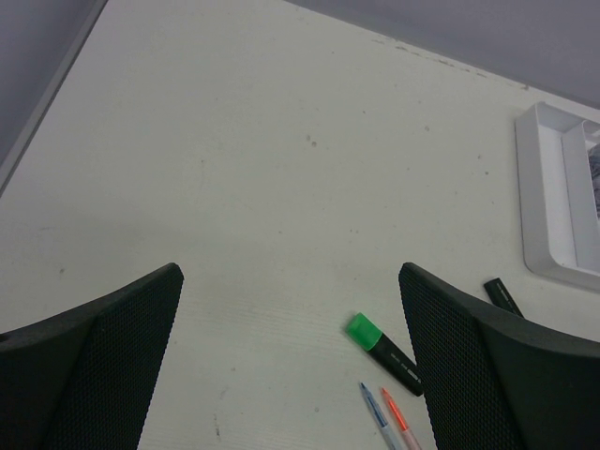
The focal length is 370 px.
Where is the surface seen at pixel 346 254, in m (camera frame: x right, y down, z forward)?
(0.047, 0.031, 0.430)

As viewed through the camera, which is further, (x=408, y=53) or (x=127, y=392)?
(x=408, y=53)

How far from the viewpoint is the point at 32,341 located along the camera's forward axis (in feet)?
0.23

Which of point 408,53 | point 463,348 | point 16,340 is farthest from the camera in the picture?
point 408,53

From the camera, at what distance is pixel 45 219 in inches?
14.40

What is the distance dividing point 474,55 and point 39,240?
68.3 cm

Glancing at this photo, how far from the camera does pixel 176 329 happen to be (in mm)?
358

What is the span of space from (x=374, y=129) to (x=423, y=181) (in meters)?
0.10

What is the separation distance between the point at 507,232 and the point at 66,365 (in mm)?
535

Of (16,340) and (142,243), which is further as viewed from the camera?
(142,243)

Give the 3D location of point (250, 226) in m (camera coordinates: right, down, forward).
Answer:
(-0.062, -0.002, 0.415)

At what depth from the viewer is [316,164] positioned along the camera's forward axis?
18.28 inches

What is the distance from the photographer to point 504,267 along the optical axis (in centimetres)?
47.7

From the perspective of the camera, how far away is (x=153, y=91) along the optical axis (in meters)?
0.45

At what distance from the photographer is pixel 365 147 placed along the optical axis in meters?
0.49

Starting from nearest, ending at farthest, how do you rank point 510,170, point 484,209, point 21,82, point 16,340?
1. point 16,340
2. point 21,82
3. point 484,209
4. point 510,170

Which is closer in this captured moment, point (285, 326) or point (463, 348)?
point (463, 348)

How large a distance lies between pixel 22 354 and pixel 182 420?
1.026 ft

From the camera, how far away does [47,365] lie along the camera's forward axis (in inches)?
2.88

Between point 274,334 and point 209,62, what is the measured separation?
35.8 centimetres

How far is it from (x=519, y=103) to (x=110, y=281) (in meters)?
0.65

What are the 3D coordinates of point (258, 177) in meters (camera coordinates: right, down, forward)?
(-0.057, -0.060, 0.438)

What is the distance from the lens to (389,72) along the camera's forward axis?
55.4cm
